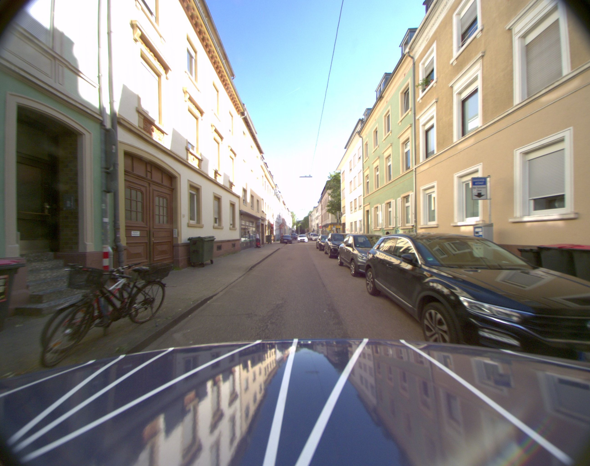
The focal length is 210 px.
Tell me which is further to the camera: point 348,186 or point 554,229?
point 348,186

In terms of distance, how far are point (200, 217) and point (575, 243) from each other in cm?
1284

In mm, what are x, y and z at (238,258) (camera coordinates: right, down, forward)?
(-3631, 1483, 13055)

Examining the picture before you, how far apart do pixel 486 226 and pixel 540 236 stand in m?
1.67

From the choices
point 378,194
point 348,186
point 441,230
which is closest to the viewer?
point 441,230

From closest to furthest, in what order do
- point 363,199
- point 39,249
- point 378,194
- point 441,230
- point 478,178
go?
point 39,249 < point 478,178 < point 441,230 < point 378,194 < point 363,199

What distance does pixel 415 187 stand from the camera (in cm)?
1147

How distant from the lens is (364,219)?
69.0 ft

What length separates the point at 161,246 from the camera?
25.8 ft

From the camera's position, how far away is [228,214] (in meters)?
14.7

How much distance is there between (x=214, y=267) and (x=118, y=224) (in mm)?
4603

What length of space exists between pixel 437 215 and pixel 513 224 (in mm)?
3628

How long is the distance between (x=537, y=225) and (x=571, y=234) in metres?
0.68

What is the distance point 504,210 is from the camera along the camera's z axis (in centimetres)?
652

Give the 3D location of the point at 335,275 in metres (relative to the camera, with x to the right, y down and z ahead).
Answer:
(1.55, 1.59, 8.20)

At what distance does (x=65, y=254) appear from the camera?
481 centimetres

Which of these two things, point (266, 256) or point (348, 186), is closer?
point (266, 256)

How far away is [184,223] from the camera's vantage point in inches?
360

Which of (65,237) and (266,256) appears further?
(266,256)

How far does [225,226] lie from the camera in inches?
556

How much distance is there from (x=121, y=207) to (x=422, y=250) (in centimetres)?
759

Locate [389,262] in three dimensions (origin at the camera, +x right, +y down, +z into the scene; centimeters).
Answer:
(184, 55, 410)

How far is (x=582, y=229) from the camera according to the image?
472 centimetres
